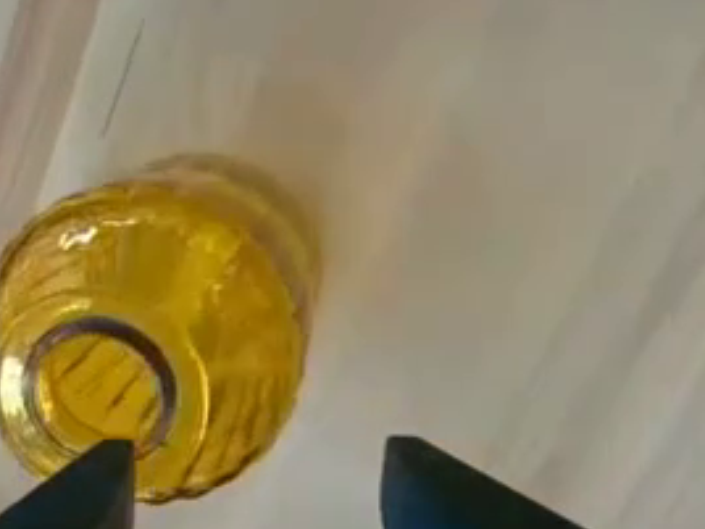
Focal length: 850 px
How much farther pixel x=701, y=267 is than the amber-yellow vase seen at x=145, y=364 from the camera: 8.2 cm.
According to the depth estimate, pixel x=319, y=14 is 20.4 cm from the camera.
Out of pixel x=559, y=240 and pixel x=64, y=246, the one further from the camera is pixel x=559, y=240.
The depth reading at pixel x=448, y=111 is 20.9 cm.
